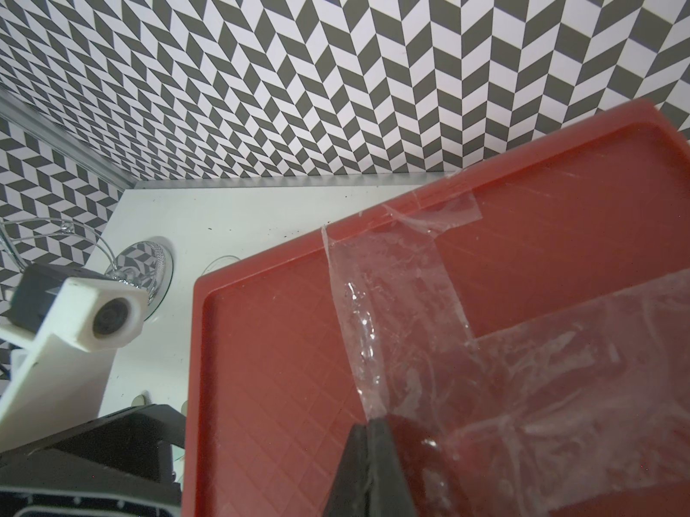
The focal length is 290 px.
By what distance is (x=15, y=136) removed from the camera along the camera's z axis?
0.522 meters

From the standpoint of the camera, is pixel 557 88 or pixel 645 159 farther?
pixel 557 88

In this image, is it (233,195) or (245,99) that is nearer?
(245,99)

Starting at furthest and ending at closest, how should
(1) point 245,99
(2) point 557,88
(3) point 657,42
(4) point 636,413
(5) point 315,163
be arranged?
1. (5) point 315,163
2. (1) point 245,99
3. (2) point 557,88
4. (3) point 657,42
5. (4) point 636,413

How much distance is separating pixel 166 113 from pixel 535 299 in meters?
0.554

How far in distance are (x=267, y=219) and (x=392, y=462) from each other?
0.469 m

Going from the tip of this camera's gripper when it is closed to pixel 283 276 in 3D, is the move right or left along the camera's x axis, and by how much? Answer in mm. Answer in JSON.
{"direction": "left", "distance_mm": 30}

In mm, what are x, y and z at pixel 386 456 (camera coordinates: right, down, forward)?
(11, 48, 75)

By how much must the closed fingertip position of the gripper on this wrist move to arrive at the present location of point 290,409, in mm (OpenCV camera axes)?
(-22, -2, 12)

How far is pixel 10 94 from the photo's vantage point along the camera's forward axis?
0.514 meters

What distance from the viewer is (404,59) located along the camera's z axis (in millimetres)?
301

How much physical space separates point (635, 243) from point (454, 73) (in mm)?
259

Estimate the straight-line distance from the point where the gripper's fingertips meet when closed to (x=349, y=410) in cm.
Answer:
0.9

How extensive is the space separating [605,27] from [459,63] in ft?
0.350

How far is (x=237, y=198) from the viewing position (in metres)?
0.552

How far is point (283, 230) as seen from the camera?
0.481m

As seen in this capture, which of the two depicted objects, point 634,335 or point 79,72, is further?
point 79,72

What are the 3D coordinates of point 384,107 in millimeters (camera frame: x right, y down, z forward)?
(47, -166, 352)

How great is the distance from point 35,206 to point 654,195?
0.856 m

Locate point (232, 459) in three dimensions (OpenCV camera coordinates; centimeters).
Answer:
(-4.1, 6.9, 10.1)

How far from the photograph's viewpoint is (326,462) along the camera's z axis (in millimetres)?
93

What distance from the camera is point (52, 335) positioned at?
133 millimetres

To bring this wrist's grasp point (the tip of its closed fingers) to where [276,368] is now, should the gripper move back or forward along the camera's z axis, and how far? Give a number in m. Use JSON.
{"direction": "forward", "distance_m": 0.021}

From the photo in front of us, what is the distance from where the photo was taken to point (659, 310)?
9.5cm

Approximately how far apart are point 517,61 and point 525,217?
0.779ft

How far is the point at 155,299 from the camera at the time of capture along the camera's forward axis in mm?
504

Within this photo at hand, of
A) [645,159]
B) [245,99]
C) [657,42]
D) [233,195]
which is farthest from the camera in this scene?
[233,195]
